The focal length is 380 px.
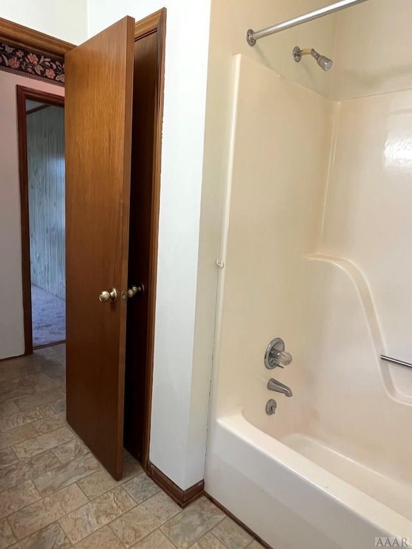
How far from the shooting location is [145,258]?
5.33 feet

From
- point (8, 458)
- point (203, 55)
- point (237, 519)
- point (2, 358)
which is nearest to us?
point (203, 55)

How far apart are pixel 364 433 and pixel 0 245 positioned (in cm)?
254

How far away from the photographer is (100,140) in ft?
5.00

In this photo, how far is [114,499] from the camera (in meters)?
1.60

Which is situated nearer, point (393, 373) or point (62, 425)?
point (393, 373)

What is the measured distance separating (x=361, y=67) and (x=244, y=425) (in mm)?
1657

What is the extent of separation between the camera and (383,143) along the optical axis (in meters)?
1.68

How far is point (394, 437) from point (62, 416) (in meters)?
1.72

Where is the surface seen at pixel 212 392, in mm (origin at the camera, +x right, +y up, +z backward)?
(25, -484, -1555)

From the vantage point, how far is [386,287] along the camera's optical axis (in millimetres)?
1721

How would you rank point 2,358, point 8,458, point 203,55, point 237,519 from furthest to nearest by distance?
1. point 2,358
2. point 8,458
3. point 237,519
4. point 203,55

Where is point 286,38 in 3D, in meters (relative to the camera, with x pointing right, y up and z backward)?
(0.32, 0.93, -1.50)

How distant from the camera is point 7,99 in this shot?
2.57 metres

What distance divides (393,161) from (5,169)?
2.42m

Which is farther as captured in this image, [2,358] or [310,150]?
[2,358]

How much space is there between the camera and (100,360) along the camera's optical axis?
66.8 inches

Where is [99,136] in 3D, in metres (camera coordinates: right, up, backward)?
(-0.43, 0.56, -1.52)

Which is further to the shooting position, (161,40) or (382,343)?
(382,343)

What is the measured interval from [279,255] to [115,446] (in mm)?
1105

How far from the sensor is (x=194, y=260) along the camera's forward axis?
140 centimetres

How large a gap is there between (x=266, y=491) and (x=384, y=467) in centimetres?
66

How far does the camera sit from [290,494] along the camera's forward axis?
4.16 ft
